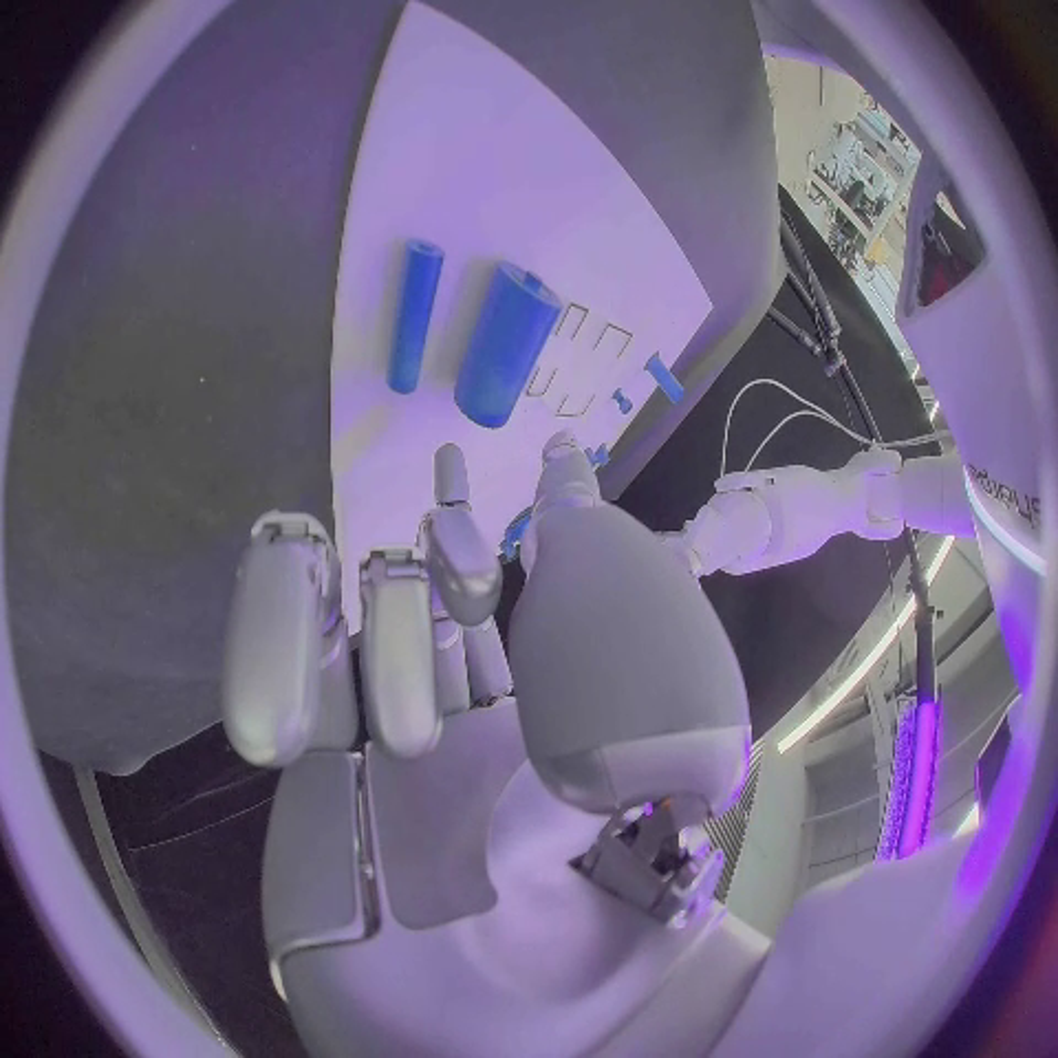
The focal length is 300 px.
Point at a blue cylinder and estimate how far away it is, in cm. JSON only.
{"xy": [424, 263], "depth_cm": 8.2}
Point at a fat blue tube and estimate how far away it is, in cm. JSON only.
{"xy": [519, 314], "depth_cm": 11.0}
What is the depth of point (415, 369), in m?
0.112
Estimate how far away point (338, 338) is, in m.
0.093
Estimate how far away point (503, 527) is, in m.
0.375
